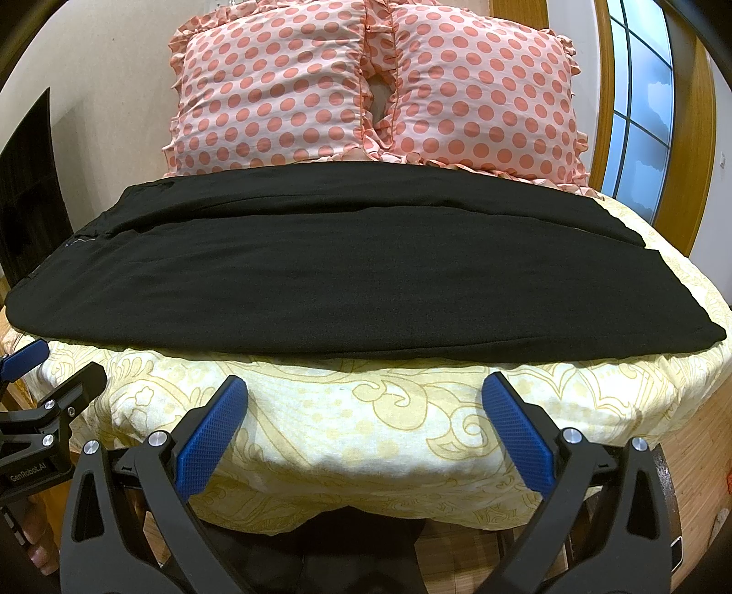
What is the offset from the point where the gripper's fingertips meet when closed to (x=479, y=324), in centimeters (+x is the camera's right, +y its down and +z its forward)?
(5.5, -2.4, 0.3)

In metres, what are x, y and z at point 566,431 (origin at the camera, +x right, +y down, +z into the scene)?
(0.060, 0.039, 0.062)

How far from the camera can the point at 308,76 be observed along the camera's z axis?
1.274 ft

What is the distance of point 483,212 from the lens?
253 mm

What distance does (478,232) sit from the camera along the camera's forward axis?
0.21 metres

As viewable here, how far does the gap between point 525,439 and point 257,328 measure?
127mm

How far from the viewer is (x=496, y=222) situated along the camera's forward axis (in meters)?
0.23

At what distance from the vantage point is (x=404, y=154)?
1.505 feet

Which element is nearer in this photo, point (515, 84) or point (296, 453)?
point (296, 453)

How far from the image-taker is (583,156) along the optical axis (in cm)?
53.7

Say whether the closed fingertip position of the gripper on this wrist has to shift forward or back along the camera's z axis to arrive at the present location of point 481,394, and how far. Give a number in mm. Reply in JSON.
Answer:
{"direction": "back", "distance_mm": 19}

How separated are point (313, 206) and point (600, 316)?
10.33 inches

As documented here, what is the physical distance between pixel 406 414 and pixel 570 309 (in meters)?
0.12

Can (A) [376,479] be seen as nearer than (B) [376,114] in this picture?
Yes

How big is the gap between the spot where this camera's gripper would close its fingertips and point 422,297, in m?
0.05

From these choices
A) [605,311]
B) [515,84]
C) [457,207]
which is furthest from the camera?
[515,84]

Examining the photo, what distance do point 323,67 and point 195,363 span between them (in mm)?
523

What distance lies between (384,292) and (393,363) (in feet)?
0.15

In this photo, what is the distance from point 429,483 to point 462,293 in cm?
10.3

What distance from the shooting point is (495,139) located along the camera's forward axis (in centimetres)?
39.4

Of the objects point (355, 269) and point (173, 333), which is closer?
point (173, 333)

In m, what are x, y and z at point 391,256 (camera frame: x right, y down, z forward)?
(0.018, -0.029, 0.191)

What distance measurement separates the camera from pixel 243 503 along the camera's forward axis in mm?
103

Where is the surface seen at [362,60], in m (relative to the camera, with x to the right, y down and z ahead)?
(-0.006, -0.467, 0.408)

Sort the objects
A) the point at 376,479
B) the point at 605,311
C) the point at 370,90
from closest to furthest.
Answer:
the point at 376,479
the point at 605,311
the point at 370,90

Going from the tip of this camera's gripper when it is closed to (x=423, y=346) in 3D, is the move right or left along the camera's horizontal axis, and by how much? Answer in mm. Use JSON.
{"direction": "right", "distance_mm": 25}

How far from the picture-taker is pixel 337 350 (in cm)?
12.7
